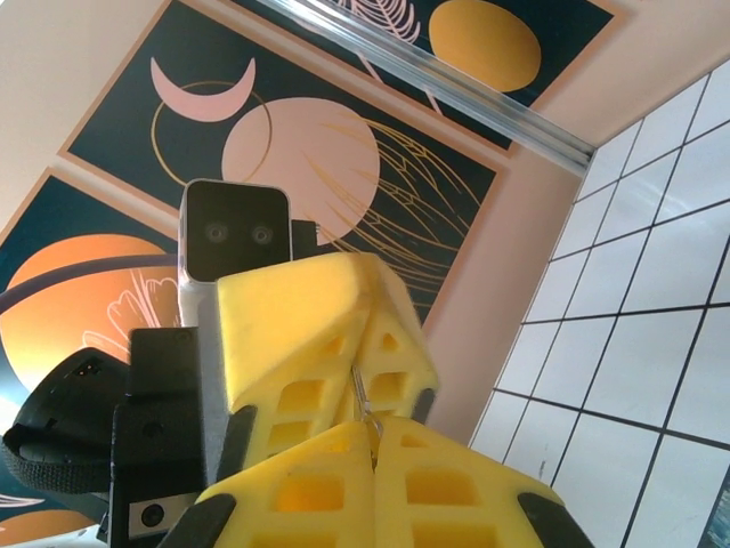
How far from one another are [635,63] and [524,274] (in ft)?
1.053

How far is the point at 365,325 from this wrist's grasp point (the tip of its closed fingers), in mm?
25

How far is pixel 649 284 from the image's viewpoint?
1.350 feet

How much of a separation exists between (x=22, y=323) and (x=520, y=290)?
0.741 metres

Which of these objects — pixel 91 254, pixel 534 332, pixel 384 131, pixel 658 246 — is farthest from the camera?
pixel 384 131

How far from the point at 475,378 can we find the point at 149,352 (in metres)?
0.605

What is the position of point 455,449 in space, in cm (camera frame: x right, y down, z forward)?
(1.5, 2.9, 7.6)

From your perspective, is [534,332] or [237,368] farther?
[534,332]

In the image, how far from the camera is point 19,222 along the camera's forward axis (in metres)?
0.660

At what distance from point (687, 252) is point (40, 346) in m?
0.795

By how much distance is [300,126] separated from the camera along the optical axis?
0.730 m

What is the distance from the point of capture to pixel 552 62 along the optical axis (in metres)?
0.631

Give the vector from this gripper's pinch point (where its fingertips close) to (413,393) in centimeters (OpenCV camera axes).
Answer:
(1.0, -0.6, 1.9)

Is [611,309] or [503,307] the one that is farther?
[503,307]

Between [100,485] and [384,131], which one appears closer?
[100,485]

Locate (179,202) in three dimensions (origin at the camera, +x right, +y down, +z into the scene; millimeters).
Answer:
(-284, -117, 689)

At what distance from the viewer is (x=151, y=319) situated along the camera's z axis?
2.170 ft

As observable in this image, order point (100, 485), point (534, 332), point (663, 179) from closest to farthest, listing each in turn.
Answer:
point (100, 485)
point (663, 179)
point (534, 332)

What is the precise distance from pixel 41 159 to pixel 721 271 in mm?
852

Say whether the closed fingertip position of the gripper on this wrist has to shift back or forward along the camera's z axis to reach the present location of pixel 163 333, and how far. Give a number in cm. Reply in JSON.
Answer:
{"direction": "forward", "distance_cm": 5.9}

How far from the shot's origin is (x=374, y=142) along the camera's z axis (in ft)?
2.430

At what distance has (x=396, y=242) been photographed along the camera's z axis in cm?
72.1

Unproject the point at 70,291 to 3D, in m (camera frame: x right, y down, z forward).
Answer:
(-0.431, 0.019, 0.654)

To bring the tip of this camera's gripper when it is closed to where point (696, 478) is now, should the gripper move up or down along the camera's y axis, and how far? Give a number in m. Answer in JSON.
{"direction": "down", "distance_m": 0.090}

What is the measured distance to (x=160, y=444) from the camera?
5.31 inches

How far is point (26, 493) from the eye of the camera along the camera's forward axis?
0.598 meters

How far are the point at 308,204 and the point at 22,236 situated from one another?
1.390 ft
